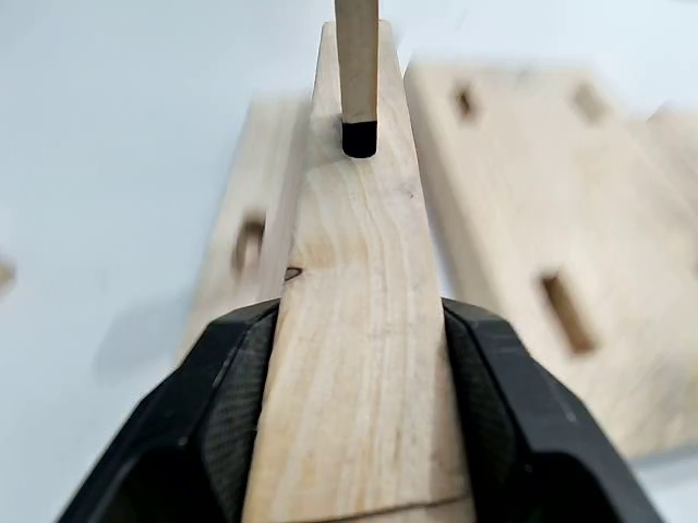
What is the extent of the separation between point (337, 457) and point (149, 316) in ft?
0.364

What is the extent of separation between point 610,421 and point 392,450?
89 millimetres

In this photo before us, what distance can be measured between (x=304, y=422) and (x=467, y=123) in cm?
19.5

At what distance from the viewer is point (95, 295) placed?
13.9 cm

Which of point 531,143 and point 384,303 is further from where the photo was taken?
point 531,143

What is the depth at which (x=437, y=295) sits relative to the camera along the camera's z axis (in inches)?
3.41

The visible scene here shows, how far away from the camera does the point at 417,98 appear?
0.218 metres

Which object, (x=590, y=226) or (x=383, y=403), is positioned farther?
(x=590, y=226)

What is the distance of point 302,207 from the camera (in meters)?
0.107

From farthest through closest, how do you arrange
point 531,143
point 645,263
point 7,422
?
point 531,143 > point 645,263 > point 7,422

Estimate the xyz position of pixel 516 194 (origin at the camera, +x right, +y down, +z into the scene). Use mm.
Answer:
(80, -45, 165)

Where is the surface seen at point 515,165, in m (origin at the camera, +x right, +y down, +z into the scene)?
(0.086, -0.065, 0.179)

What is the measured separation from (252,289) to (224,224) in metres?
0.043

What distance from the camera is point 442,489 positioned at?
0.199 ft

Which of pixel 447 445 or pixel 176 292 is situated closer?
pixel 447 445

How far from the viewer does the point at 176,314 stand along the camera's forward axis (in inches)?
5.44

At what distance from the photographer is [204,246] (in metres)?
0.158

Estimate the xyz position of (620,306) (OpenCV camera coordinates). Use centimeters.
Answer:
(10.6, 0.9, 13.3)

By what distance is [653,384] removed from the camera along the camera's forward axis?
11.6cm

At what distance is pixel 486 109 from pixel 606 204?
0.091 m

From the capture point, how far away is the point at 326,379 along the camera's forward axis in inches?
2.87

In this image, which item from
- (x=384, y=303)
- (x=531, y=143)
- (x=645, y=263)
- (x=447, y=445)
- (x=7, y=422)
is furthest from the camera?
(x=531, y=143)

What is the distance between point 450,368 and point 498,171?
0.451ft
